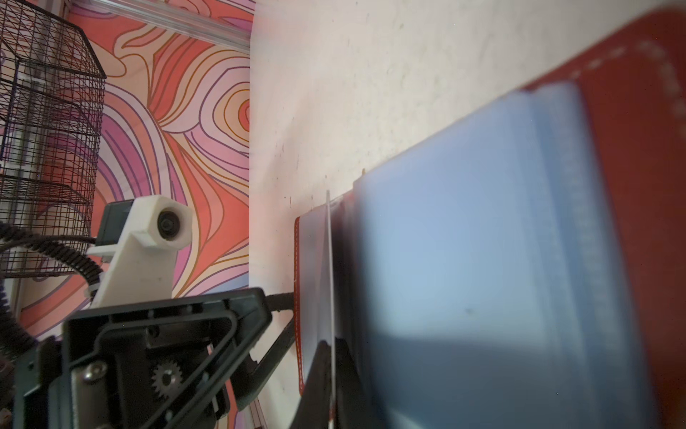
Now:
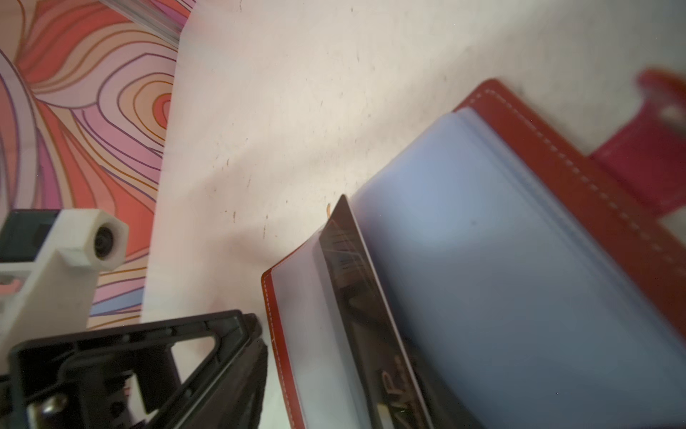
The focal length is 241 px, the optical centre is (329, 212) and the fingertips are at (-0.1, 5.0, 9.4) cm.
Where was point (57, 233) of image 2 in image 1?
[131, 219]
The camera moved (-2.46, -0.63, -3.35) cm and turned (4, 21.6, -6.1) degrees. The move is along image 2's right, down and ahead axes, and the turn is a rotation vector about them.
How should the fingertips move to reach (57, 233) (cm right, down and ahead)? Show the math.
In image 1: (131, 219)
Lens distortion: small
Without the rotation = (131, 219) rotated by (-4, -21.6, 6.1) degrees = (-107, 205)
Disparity in x = -107 - 57 = -164 px
Pixels from centre = -107 - 329 = -436 px
Depth = (focal length · move right - pixels from centre · move ahead) / disparity = (241 · (-2.46) - (-436) · (-3.35)) / (-164) = (-592.86 - 1460.6) / (-164) = -2053.46 / (-164) = 12.5 cm
Right of the camera = (x - centre x) · depth / focal length = (57 - 329) · 12.5 / 241 = -14.1 cm
Down from the camera = (y - centre y) · depth / focal length = (233 - 212) · 12.5 / 241 = 1.1 cm
Offset = (right, down, depth) - fingertips = (-14.1, 1.1, 12.5) - (-0.1, 5.0, 9.4) = (-14.0, -3.9, 3.1) cm
Would closing now pinch that exact spot? no
